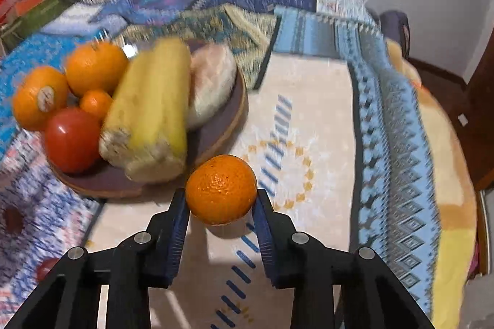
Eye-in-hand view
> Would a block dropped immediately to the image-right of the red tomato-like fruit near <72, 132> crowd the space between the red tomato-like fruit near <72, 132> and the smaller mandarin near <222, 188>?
yes
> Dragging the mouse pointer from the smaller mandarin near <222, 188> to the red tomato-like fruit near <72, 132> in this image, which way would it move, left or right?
left
